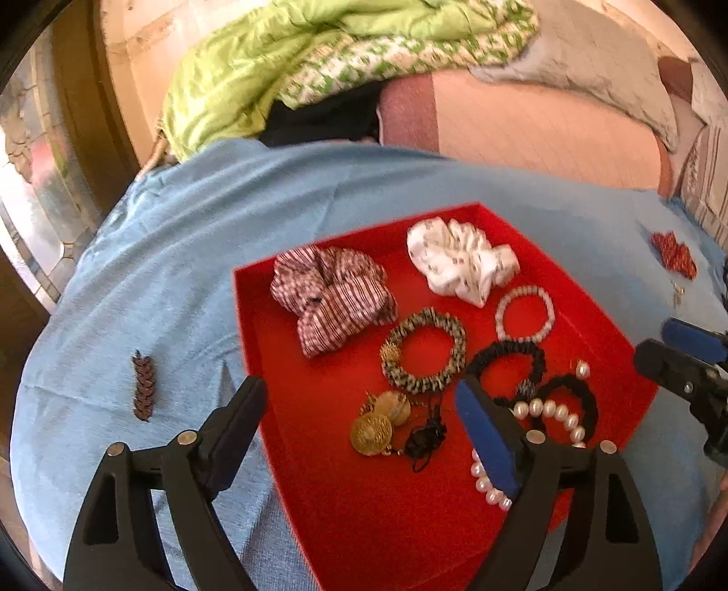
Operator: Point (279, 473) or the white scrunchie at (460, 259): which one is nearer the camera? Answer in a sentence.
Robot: Between the white scrunchie at (460, 259) and point (279, 473), the nearer to the camera turns out to be point (279, 473).
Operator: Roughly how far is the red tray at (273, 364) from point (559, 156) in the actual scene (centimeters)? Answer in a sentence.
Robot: Measured in 3D, the distance from the red tray at (273, 364) to point (559, 156) is 61.2 cm.
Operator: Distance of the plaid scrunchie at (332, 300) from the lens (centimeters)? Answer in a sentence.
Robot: In this image, the depth of the plaid scrunchie at (332, 300) is roughly 17.8 cm.
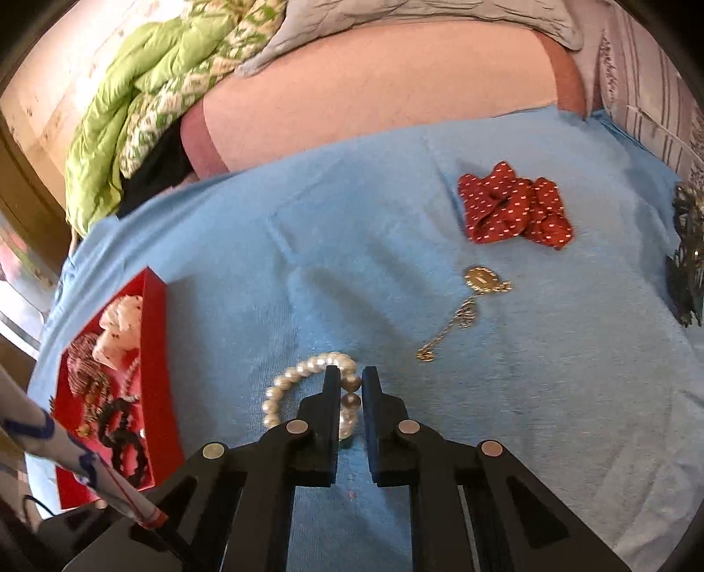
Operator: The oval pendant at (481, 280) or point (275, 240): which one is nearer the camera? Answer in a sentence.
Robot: Between point (275, 240) and the oval pendant at (481, 280), the nearer to the camera turns out to be the oval pendant at (481, 280).
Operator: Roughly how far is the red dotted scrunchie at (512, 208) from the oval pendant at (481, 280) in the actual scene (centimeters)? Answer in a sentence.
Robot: Measured in 3D, the distance from the red dotted scrunchie at (512, 208) to the oval pendant at (481, 280) is 5.6 cm.
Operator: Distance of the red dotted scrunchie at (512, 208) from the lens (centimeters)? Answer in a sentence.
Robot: In this image, the depth of the red dotted scrunchie at (512, 208) is roughly 15.1 cm.
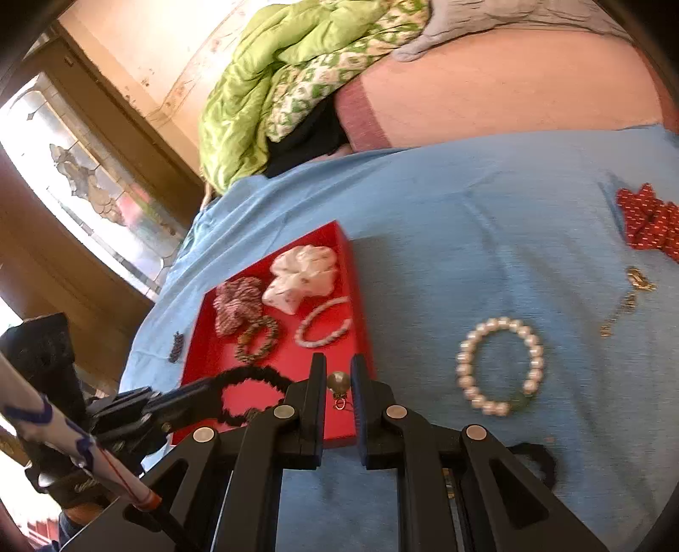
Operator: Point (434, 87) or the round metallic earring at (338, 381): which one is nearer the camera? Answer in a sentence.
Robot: Between the round metallic earring at (338, 381) and point (434, 87), the nearer to the camera turns out to be the round metallic earring at (338, 381).
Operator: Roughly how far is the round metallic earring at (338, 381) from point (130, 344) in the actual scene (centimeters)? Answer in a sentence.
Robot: Measured in 3D, the distance from the round metallic earring at (338, 381) to point (130, 344) is 111.5 cm.
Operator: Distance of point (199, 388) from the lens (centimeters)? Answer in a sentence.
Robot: In this image, the depth of point (199, 388) is roughly 13.4 cm.
